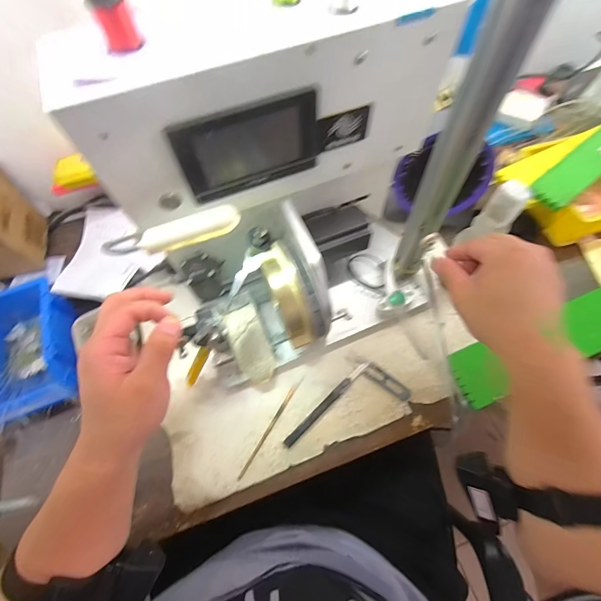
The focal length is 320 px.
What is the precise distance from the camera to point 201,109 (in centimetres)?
25.9

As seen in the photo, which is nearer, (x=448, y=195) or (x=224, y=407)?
(x=448, y=195)

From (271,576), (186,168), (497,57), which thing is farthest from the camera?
(271,576)

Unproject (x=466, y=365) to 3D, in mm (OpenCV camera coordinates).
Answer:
(234, 91, 449)

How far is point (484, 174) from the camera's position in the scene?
1.564 feet

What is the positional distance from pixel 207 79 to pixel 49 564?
408 millimetres

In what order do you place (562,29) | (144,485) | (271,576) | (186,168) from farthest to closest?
(562,29), (144,485), (271,576), (186,168)

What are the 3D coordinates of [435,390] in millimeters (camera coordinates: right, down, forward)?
(191, 127, 452)

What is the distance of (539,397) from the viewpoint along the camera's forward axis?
0.881ft

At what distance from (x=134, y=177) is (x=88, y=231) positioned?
403mm

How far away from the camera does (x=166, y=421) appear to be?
447 millimetres

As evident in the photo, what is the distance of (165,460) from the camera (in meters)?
0.43

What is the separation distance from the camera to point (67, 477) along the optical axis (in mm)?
267

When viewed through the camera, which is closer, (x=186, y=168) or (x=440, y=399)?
(x=186, y=168)

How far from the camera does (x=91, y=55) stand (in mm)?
240

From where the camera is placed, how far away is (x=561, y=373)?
0.26 metres

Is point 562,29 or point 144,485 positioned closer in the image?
point 144,485

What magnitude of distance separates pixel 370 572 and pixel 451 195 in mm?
478

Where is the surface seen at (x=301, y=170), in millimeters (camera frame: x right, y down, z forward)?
(1, -142, 348)

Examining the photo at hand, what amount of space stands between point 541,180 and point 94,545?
70.9cm

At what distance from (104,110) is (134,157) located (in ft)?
0.15

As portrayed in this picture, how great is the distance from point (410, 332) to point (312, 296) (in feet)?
0.80

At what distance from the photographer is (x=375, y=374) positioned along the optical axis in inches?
18.33
